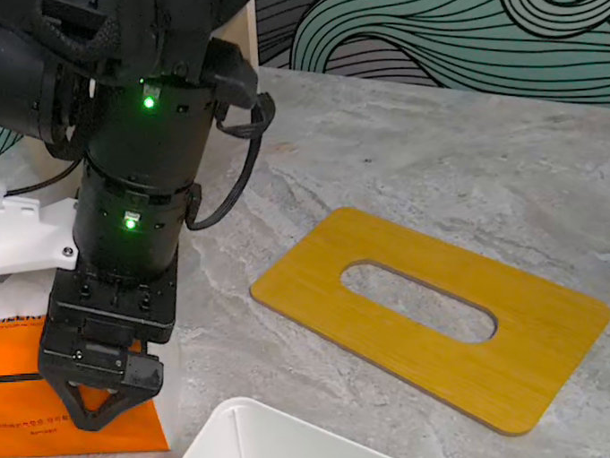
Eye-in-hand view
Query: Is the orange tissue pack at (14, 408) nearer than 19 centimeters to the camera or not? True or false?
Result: false
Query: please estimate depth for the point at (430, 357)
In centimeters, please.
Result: approx. 42.4 centimeters
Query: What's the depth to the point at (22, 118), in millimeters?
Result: approx. 266 millimeters
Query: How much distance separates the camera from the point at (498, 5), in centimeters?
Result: approx. 70.6 centimeters
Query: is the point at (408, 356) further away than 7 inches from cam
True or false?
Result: true
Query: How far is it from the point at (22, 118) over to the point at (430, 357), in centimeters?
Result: approx. 29.1 centimeters
